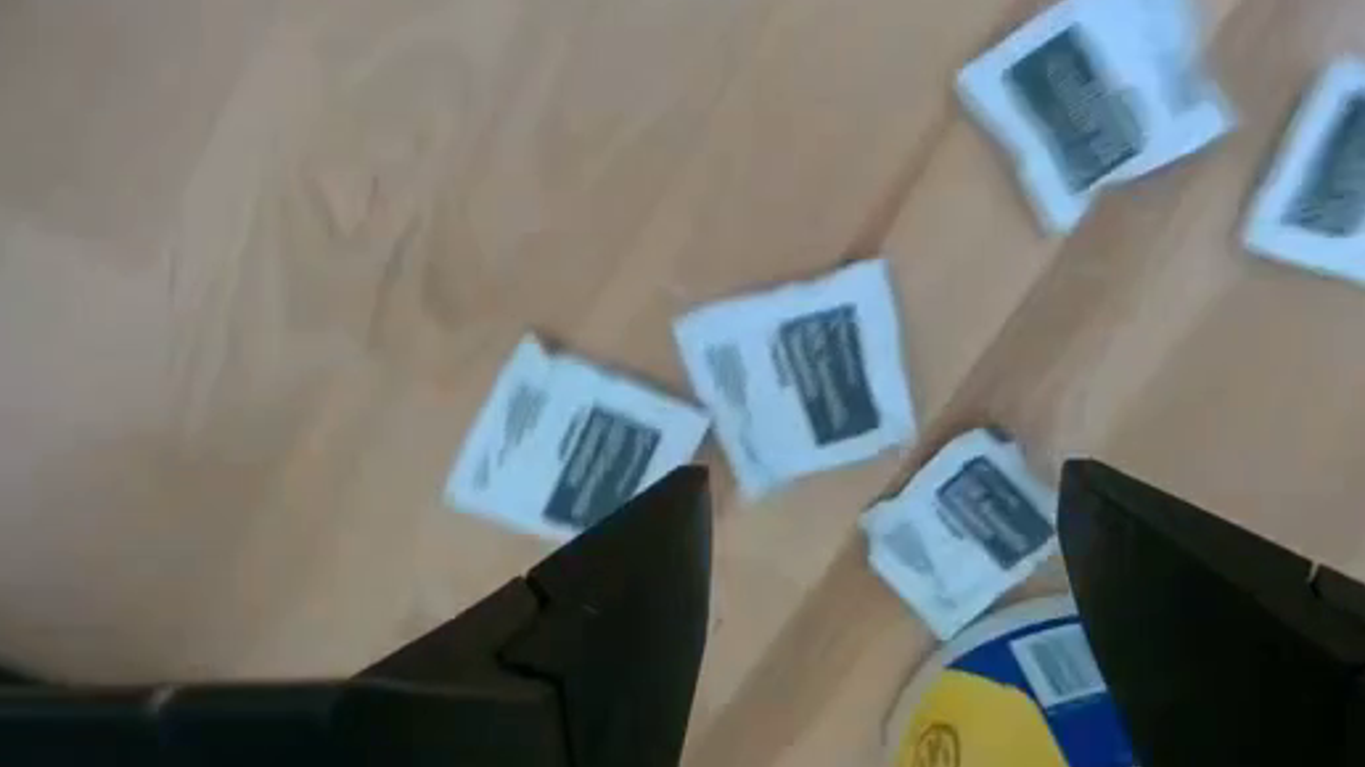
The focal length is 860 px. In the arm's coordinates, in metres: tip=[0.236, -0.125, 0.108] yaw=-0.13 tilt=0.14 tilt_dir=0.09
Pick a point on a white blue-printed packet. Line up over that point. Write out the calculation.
White blue-printed packet: at (1361, 197)
Spot straight below the gripper: (782, 279)
Gap right in the picture: about 0.152 m
Gap up in the picture: about 0.018 m
Picture right, in the arm's axes = (cos(yaw), sin(yaw)) = (cos(-0.13), sin(-0.13)) = (0.992, -0.130)
Picture up, in the arm's axes = (-sin(yaw), cos(yaw)) = (0.130, 0.992)
Move = gap right * picture right + gap up * picture up = 0.152 * (0.992, -0.130) + 0.018 * (0.130, 0.992) = (0.153, -0.002) m
New position = tip + move = (0.236, -0.125) + (0.153, -0.002) = (0.389, -0.127) m
Length of the move = sqrt(0.153^2 + (-0.002)^2) = 0.153 m
Already lined up (within 0.02 m)? 0.153 >= 0.02, so no
